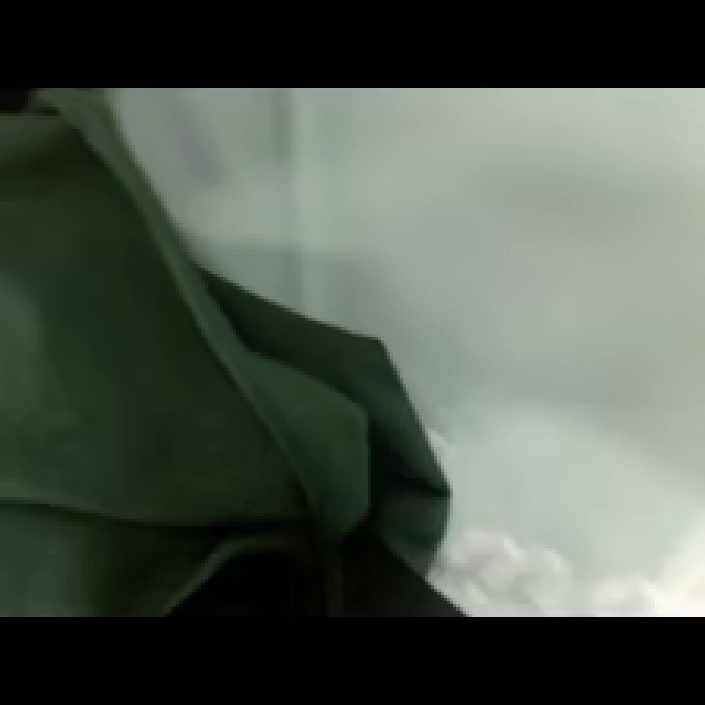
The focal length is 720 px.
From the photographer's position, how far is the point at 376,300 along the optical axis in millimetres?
169

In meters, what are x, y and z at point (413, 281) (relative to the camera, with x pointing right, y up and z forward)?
(0.024, 0.025, 0.161)

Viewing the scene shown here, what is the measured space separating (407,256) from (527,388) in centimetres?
3.9

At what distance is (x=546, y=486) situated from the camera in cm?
16.0

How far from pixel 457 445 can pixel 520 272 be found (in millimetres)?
45

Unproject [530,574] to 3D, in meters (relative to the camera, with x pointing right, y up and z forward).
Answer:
(0.053, -0.043, 0.171)

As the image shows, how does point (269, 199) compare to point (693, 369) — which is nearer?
point (693, 369)

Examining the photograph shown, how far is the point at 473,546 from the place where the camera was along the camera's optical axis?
0.584 ft

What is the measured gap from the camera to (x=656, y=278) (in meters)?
0.13

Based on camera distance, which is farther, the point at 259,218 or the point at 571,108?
the point at 259,218

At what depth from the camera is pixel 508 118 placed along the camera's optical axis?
0.14 meters

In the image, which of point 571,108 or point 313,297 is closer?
point 571,108

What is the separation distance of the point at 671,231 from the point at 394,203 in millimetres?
55

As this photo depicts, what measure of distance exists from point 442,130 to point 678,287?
0.05m

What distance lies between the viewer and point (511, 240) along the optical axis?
0.472 ft

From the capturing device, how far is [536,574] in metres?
0.17

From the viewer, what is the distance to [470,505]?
17.4 centimetres

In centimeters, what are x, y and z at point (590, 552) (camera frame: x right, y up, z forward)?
(6.3, -3.5, 15.9)

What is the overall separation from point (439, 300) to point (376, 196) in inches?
1.05

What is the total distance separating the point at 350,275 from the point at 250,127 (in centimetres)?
4.3

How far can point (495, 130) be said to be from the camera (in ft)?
0.45
